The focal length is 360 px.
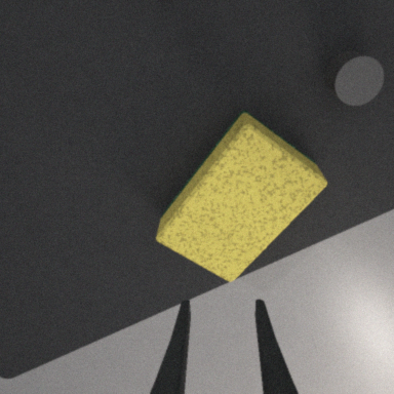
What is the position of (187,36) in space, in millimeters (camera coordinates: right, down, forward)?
(-6, -95, 215)

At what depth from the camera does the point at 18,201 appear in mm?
275

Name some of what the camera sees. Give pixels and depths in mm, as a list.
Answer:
- sponge (239, 198): 228 mm
- cylinder (354, 78): 200 mm

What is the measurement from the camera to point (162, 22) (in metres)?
0.21

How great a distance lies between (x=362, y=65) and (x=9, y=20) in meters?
0.20

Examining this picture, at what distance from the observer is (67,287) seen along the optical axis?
314 millimetres

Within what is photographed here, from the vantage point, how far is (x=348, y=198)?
0.858 ft

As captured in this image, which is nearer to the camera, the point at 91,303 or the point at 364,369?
the point at 91,303

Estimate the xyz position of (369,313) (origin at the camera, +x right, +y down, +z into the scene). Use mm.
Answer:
(154, 104, 316)

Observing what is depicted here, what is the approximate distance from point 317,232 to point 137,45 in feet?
0.60

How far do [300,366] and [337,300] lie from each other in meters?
0.09

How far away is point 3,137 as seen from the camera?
0.825 feet

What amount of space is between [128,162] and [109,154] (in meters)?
0.01

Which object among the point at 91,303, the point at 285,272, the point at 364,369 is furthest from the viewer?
the point at 364,369

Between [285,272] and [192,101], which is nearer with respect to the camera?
[192,101]

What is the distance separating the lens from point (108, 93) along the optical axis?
233mm

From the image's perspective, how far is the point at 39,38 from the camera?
0.722 ft

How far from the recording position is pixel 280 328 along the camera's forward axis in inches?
12.96
